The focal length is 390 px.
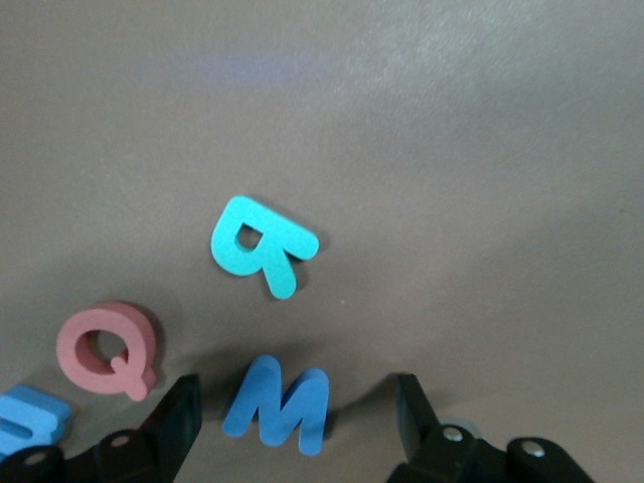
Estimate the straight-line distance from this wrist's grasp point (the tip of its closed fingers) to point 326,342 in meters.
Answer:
0.031

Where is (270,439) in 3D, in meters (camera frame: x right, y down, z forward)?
(-0.019, 0.071, 0.139)

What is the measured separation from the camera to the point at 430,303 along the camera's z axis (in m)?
0.144

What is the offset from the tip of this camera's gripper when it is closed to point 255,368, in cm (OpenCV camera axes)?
(-1.3, -1.6, -2.9)

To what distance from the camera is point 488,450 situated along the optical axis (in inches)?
4.21

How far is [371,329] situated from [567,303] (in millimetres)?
74

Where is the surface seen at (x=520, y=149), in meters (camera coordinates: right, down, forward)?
(0.069, -0.033, 0.135)

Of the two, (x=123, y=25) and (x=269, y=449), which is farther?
(x=269, y=449)

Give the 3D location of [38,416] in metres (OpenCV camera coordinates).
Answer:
(-0.105, 0.064, 0.142)

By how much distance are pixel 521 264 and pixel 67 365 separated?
16.8 centimetres

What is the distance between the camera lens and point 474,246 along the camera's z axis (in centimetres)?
14.1

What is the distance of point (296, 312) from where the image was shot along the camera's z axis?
0.473 feet

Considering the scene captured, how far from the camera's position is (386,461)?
155mm

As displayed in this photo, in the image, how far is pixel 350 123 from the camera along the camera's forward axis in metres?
0.133

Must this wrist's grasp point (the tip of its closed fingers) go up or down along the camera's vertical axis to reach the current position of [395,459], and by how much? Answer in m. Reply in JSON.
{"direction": "down", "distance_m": 0.027}

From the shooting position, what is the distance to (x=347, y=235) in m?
0.139

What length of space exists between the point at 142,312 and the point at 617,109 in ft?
0.602

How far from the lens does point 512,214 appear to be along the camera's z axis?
0.456ft

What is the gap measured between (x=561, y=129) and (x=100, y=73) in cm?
15.9

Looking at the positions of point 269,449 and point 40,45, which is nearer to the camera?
point 40,45

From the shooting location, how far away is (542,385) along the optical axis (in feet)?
0.493

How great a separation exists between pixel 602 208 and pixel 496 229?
39 mm

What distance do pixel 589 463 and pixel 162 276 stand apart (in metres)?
0.184

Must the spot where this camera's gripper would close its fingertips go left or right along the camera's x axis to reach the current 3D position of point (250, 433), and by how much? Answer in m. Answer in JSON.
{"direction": "left", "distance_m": 0.018}
